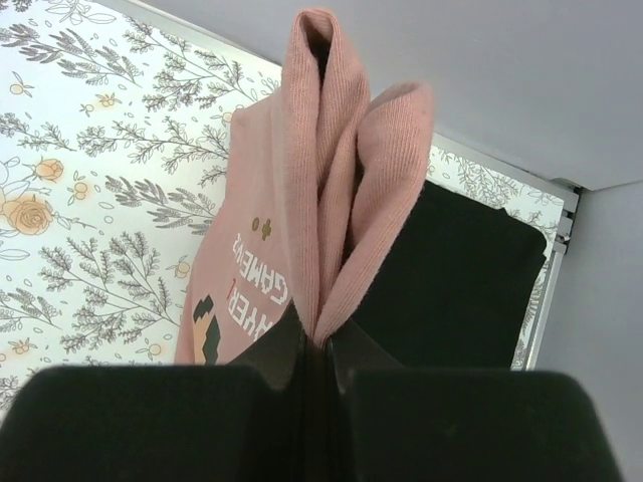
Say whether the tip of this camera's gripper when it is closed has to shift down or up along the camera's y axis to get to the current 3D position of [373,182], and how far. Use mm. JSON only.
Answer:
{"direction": "up", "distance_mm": 36}

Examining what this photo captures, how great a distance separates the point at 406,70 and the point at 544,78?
3.95 inches

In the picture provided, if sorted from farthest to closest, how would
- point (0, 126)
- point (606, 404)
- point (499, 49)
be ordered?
point (606, 404) > point (0, 126) > point (499, 49)

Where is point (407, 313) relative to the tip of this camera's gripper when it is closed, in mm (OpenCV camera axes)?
(80, 44, 213)

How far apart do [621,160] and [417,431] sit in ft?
1.41

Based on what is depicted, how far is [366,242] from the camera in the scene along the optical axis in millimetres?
101

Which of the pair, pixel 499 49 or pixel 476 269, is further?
pixel 476 269

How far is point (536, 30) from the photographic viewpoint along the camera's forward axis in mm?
238

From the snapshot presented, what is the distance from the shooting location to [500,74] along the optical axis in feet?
0.94

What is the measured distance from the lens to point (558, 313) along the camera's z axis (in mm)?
424

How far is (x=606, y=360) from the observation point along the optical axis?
36.0cm

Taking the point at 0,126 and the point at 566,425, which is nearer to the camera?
the point at 566,425

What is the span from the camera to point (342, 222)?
0.11 m

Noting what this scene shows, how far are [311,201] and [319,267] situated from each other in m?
0.02

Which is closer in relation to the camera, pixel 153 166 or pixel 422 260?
pixel 153 166

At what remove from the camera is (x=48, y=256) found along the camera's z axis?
30.2 cm

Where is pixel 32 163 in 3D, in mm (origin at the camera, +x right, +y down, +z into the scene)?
(-223, -64, 301)

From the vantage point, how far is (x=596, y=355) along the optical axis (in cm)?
37.1

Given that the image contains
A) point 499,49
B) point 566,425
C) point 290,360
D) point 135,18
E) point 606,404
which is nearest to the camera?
point 566,425

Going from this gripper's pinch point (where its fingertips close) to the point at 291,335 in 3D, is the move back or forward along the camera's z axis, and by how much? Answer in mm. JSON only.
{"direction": "back", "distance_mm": 53}

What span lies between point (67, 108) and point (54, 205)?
0.253 ft

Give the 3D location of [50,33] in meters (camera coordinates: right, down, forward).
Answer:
(-0.213, -0.167, 0.307)

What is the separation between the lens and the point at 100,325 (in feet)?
1.01

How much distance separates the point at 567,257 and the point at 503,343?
0.14 meters

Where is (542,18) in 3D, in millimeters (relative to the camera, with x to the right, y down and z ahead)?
(129, -133, 229)

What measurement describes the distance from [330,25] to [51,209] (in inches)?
11.26

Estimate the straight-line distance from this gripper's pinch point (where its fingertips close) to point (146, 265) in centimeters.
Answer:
21.9
